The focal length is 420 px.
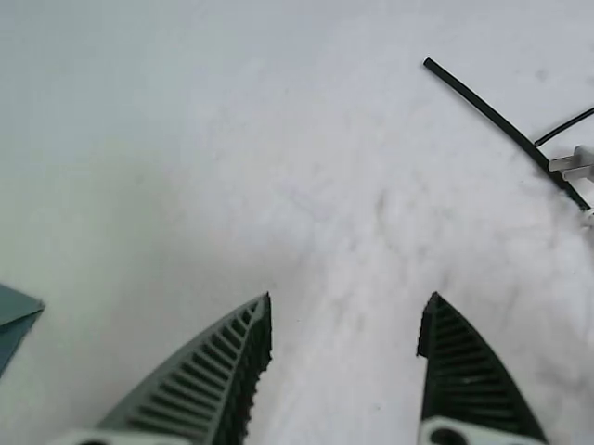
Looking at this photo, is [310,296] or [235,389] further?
[310,296]

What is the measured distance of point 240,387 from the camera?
3.68 inches

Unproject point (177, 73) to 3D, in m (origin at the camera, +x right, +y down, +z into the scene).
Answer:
(-0.062, -0.080, 0.235)

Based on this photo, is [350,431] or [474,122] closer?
[350,431]

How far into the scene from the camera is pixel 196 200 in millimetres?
208

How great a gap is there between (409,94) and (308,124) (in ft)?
0.180

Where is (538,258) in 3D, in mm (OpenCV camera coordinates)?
(109, 17, 185)

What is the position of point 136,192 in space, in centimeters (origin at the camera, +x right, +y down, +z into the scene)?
(-7.6, -1.3, 21.2)

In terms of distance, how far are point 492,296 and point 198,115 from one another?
16.7cm

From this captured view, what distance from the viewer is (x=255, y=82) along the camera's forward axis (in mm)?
230

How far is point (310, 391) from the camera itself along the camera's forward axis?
174 mm

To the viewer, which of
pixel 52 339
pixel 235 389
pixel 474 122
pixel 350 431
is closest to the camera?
pixel 235 389

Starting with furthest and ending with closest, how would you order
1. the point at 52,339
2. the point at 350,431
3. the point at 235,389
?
the point at 52,339, the point at 350,431, the point at 235,389

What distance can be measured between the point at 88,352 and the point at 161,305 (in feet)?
0.121

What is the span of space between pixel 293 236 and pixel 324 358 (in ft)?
0.182

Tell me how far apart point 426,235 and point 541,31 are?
0.135 metres

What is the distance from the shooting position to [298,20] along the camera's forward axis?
242 mm

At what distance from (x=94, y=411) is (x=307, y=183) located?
5.41 inches

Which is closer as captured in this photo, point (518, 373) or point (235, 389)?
point (235, 389)

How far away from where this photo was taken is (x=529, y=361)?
0.171 meters

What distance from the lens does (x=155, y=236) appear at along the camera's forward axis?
0.203m

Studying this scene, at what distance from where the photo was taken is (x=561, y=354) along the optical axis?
171 mm

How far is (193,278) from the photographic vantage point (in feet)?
0.638
